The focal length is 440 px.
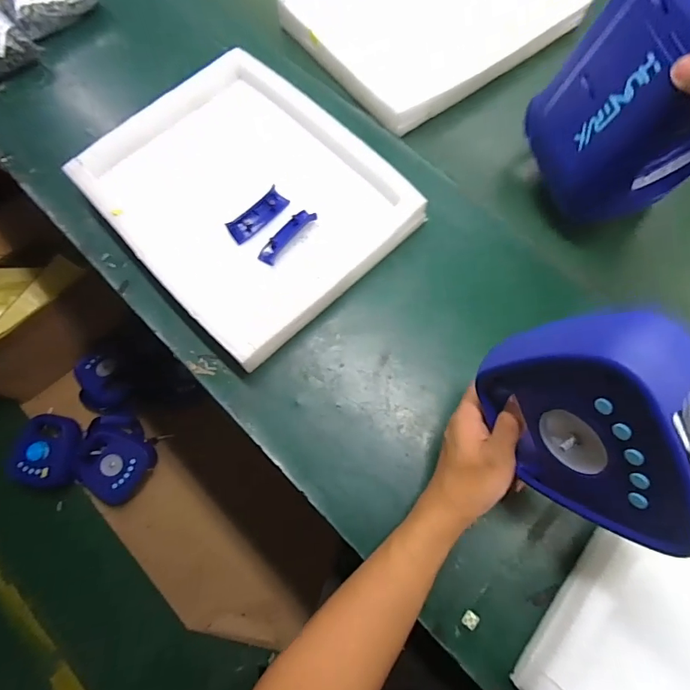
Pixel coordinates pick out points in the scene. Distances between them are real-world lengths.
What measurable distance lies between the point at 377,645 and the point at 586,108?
53.1 centimetres

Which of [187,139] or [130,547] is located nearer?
[187,139]

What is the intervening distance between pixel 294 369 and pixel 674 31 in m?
0.449

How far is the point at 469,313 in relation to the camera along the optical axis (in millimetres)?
508

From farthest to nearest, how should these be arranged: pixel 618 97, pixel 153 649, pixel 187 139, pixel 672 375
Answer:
1. pixel 153 649
2. pixel 187 139
3. pixel 618 97
4. pixel 672 375

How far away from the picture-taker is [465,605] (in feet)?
1.377

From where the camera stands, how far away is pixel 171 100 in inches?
23.20

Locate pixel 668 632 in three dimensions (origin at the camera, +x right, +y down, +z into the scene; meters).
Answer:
(0.280, 0.249, 0.392)

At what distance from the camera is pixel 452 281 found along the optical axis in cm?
51.8

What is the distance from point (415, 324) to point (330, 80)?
0.402 m

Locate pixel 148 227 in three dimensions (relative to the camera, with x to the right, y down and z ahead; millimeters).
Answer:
(-233, -140, 522)

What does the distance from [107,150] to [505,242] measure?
505 mm

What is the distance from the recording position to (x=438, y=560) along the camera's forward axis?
38.6cm

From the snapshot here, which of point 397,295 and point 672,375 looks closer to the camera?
point 672,375

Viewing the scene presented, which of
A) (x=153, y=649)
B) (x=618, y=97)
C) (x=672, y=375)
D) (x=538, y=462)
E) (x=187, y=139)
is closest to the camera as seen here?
(x=672, y=375)

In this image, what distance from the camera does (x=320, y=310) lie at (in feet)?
1.600

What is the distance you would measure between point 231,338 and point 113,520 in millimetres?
891

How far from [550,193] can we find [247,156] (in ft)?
1.269

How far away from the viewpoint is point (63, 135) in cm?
62.5

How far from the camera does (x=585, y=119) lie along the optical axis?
0.454 metres

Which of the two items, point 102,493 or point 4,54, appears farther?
point 102,493

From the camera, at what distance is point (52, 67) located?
2.210ft

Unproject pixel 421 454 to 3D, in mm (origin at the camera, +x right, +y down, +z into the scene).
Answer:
(80, 113, 462)
